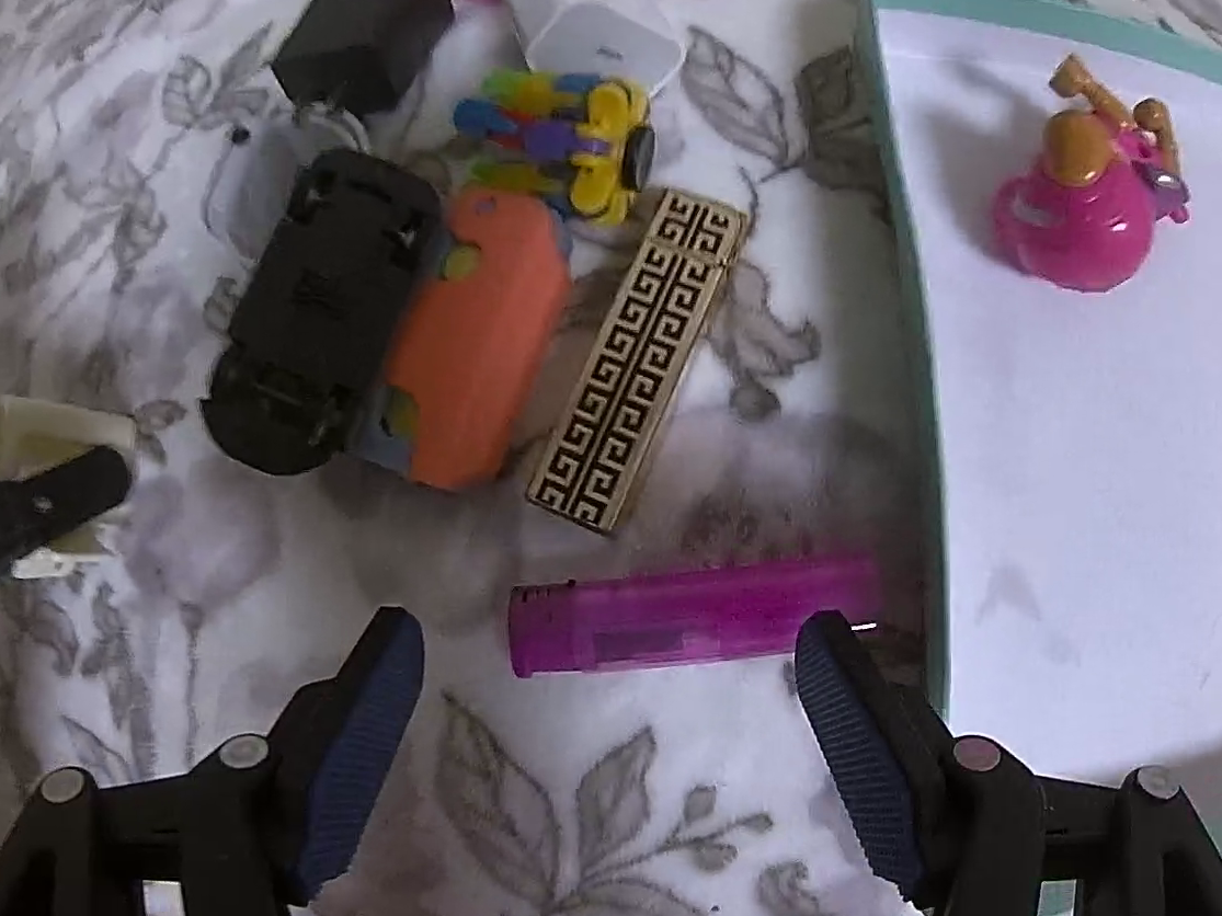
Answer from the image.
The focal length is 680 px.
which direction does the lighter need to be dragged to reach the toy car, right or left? left
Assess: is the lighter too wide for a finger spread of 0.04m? no
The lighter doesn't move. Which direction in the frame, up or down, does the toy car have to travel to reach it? down
